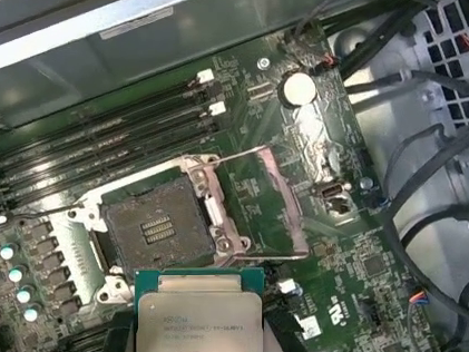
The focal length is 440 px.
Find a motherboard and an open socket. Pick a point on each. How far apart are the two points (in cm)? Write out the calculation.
Motherboard: pixel (342, 265), depth ≈ 28.4 cm
Open socket: pixel (157, 226), depth ≈ 27.8 cm
Gap across the image ≈ 12.2 cm
Depth gap = 28.4 − 27.8 = 0.6 cm
Distance = √(gap across the image² + depth gap²) = √(12.2² + 0.6²) = 12.2 cm
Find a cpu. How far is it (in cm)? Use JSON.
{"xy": [198, 344], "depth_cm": 15.1}
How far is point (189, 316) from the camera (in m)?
0.151
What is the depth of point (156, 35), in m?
0.198
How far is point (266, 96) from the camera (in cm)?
28.2
